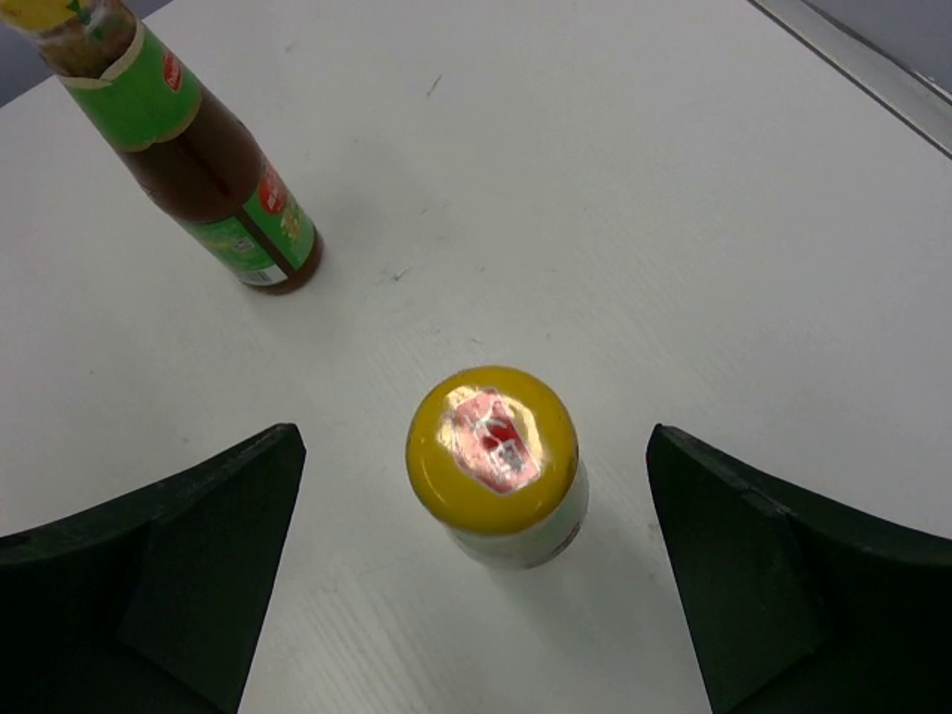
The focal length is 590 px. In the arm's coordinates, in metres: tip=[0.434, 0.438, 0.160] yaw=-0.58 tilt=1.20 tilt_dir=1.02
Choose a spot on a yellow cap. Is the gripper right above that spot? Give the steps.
Yellow cap: at (491, 442)
Going straight down, the gripper lands at: (470, 436)
Offset right in the image: about 0.007 m
Offset up in the image: about -0.006 m
Image right, in the arm's axes = (cos(yaw), sin(yaw)) = (cos(-0.58), sin(-0.58)) = (0.836, -0.548)
Image up, in the arm's axes = (-sin(yaw), cos(yaw)) = (0.548, 0.836)
Move = offset right * image right + offset up * image up = 0.007 * (0.836, -0.548) + (-0.006) * (0.548, 0.836) = (0.003, -0.009) m
Goal = tip + move = (0.434, 0.438) + (0.003, -0.009) = (0.437, 0.429) m
Length of the move = sqrt(0.003^2 + (-0.009)^2) = 0.009 m
Lined up (within 0.02 m)? 0.009 < 0.02, so yes
